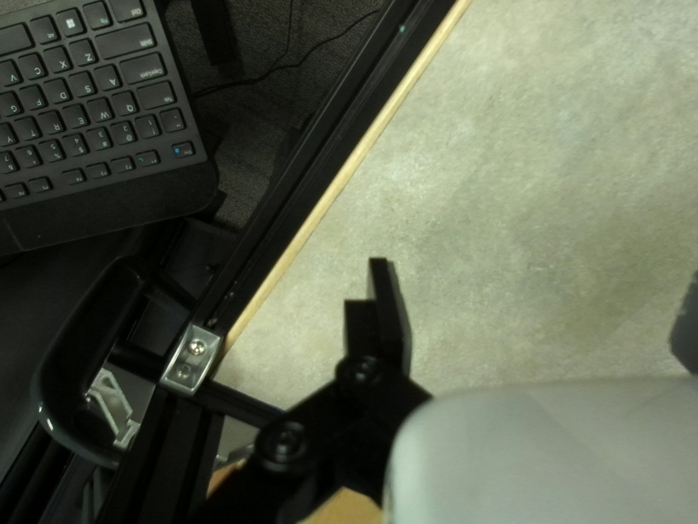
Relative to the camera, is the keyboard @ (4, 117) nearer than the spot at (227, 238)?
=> Yep.
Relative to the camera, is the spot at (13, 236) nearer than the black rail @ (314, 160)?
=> Nope.
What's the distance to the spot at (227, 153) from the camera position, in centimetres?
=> 113
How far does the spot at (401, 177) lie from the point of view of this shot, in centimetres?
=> 23
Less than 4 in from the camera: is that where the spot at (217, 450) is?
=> Nope.
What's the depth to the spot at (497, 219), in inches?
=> 10
